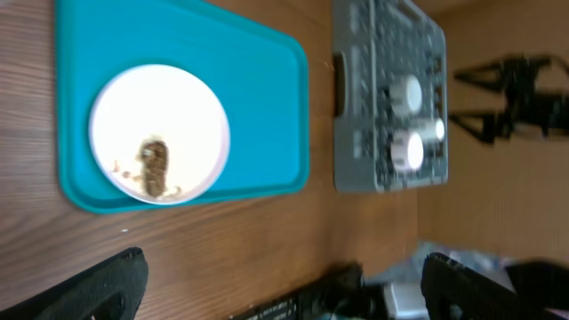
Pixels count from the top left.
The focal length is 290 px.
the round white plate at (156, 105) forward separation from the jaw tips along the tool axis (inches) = 12.2
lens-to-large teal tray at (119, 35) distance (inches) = 14.3
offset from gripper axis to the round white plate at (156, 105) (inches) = 6.8 left and 1.2 down
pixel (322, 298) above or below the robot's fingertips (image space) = below
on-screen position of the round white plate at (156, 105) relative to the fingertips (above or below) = above
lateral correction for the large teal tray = left
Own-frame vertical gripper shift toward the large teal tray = up
